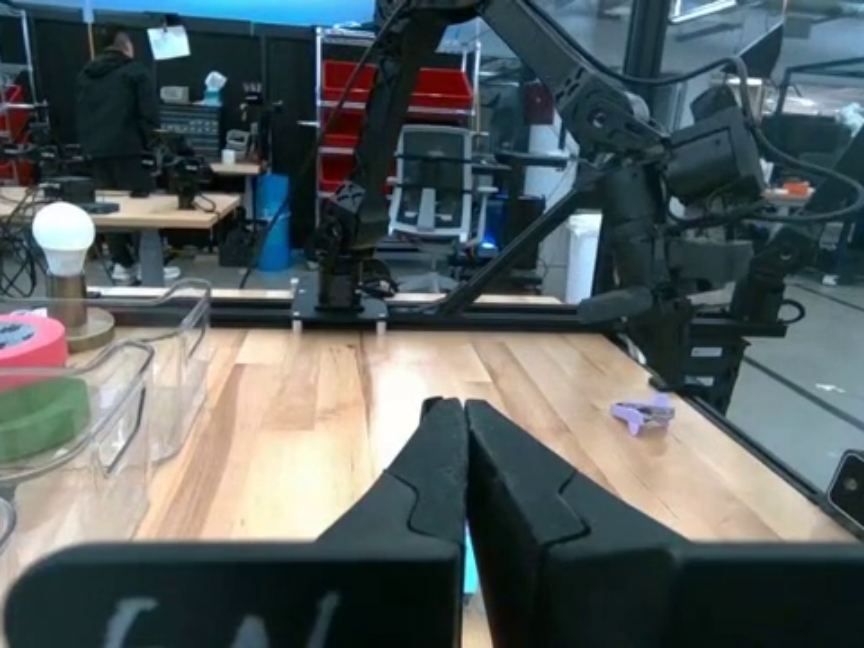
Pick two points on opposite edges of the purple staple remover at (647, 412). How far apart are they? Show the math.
True size ≈ 4.8 cm
Edge pixels: (624, 420), (670, 405)
Apparent size = √((670 − 624)² + (420 − 405)²) = 48 px
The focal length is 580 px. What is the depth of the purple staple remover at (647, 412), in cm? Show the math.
Distance from the camera = focal length × true size / apparent size = 580 × 4.8 / 48 = 58.0 cm
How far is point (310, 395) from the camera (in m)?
0.564
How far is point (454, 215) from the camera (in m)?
3.511
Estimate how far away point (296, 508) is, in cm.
39.8
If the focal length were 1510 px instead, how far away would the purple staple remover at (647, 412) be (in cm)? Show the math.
Distance from the camera = focal length × true size / apparent size = 1510 × 4.8 / 48 = 151.0 cm
